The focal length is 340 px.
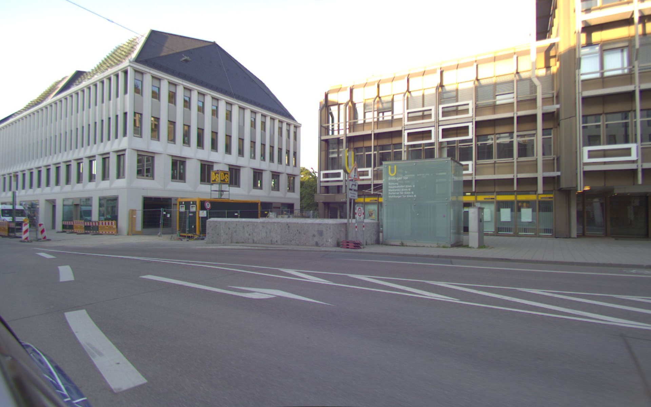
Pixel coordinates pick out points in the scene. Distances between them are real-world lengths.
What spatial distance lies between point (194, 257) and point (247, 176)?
83.0 feet

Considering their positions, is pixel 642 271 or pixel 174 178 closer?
pixel 642 271

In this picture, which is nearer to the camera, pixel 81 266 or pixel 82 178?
pixel 81 266

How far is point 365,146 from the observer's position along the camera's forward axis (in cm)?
2868

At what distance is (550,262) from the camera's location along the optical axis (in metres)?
10.7

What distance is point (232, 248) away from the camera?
15.7 metres

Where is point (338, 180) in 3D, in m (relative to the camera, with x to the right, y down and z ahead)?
(1.54, -1.81, 28.66)

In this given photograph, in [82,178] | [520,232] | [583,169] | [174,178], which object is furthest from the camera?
[174,178]

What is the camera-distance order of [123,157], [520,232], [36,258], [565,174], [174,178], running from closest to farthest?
[36,258] → [565,174] → [520,232] → [123,157] → [174,178]

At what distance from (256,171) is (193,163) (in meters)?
8.13

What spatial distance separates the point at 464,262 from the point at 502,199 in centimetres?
1522

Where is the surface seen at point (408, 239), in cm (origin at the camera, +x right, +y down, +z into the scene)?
(433, 177, 1665)

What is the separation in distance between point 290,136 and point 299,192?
23.0 ft

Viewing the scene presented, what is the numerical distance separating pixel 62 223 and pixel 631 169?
145ft

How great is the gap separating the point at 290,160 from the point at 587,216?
98.3 ft

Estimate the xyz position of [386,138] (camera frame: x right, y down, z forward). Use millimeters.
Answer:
(5413, -5133, 27862)

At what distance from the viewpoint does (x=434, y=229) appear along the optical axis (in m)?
15.9

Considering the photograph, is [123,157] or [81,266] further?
[123,157]

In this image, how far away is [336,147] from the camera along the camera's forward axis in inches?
1318

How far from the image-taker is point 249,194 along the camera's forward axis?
3649 centimetres

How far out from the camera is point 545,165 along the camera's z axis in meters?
22.2

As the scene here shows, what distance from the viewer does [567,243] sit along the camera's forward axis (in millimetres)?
18846

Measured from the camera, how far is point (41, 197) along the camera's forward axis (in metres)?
36.1
